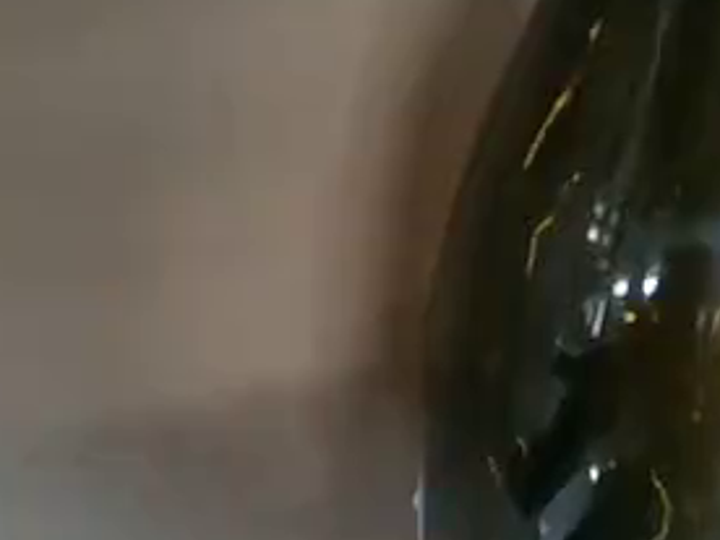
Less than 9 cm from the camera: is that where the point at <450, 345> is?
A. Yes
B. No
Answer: B. No
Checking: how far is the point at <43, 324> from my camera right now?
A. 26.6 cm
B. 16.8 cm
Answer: B. 16.8 cm
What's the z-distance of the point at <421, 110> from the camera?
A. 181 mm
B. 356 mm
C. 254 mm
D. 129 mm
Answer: A. 181 mm
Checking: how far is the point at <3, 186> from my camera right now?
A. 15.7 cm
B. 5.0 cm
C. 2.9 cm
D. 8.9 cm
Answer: A. 15.7 cm
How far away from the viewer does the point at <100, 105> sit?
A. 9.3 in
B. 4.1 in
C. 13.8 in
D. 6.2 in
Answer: D. 6.2 in
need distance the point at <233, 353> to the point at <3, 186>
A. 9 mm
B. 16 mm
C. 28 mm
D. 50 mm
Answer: D. 50 mm
